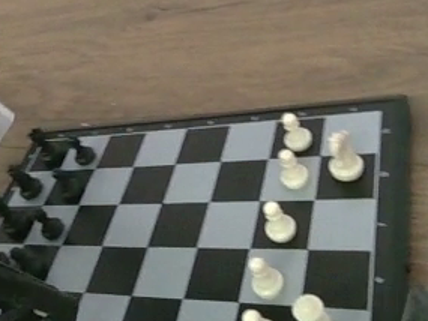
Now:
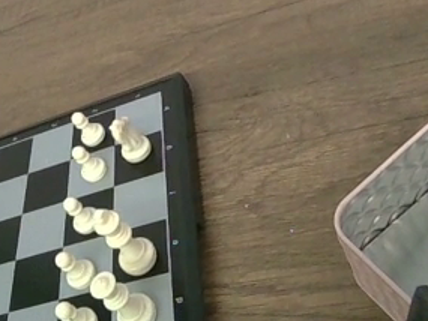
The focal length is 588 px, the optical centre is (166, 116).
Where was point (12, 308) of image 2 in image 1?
[188, 296]
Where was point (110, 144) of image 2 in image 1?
[315, 154]
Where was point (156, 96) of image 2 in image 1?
[375, 115]
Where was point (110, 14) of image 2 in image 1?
[326, 14]
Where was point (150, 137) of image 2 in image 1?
[364, 157]
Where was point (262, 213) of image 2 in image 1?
out of view
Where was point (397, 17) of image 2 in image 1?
out of view
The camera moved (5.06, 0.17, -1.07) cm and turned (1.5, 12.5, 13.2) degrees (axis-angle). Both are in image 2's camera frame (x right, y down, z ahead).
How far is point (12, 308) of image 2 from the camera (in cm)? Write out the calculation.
Same point in image 1: (188, 296)
Lens distortion: small
Corrected for the turn = (188, 296) rotated by (-1.5, -12.5, -13.2) degrees = (103, 319)
Disparity in x = 103 − 12 = 91 px
Pixels from centre = 103 − 166 = -63 px
Depth = (focal length × move right − pixels from centre × move ahead) / disparity = (588 × 5.06 − (-63) × (-1.07)) / 91 = (2975.28 − 67.41) / 91 = 2907.87 / 91 = 32.0 cm
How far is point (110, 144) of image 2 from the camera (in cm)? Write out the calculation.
Same point in image 1: (315, 154)
Lens distortion: small
Corrected for the turn = (315, 154) rotated by (-1.5, -12.5, -13.2) degrees = (191, 148)
Disparity in x = 191 − 110 = 81 px
Pixels from centre = 191 − 166 = 25 px
Depth = (focal length × move right − pixels from centre × move ahead) / disparity = (588 × 5.06 − 25 × (-1.07)) / 81 = (2975.28 − (-26.75)) / 81 = 3002.03 / 81 = 37.1 cm
